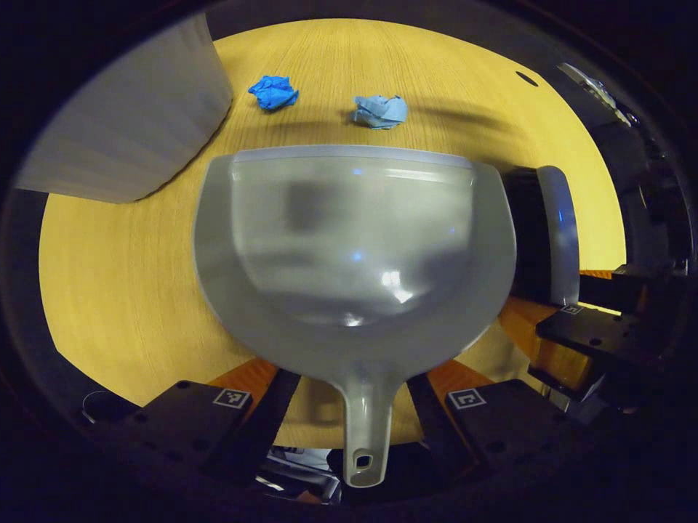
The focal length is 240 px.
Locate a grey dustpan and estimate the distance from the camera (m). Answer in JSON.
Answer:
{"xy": [350, 247], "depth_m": 0.147}

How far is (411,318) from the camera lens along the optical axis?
0.135 metres

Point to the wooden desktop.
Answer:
(124, 290)

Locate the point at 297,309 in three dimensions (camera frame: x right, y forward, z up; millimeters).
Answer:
(-33, 141, -34)

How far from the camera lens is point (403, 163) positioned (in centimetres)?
14.4

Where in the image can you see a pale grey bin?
(131, 123)

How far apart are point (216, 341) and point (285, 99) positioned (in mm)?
235

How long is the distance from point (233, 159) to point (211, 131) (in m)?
0.056

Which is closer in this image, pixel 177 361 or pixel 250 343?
pixel 250 343

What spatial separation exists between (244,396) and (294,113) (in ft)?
0.755

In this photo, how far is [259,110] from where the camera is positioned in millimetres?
161

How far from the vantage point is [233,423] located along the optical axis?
0.054 m

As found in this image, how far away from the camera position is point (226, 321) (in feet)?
0.357

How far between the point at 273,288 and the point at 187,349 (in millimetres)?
114

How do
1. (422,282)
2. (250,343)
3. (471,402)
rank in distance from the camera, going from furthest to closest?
(422,282) → (250,343) → (471,402)

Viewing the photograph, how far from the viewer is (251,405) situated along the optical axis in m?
0.072

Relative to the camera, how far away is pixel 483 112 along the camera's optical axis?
17.7 centimetres

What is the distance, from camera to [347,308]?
5.58 inches

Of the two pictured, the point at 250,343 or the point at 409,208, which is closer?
the point at 250,343

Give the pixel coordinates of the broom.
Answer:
(557, 233)

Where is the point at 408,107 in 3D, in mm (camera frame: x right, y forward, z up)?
(56, 171, 166)
